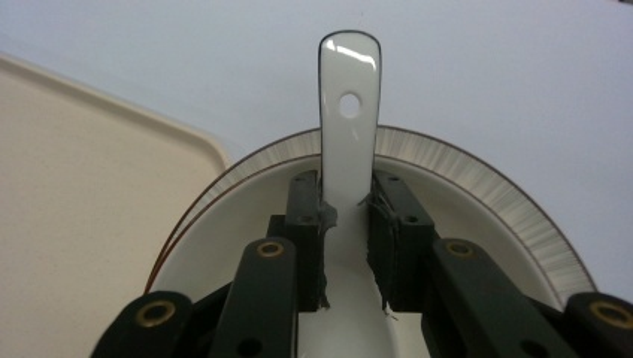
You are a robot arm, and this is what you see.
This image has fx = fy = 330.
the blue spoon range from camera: blue spoon not found
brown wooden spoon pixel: not in frame
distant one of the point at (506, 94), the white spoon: the point at (506, 94)
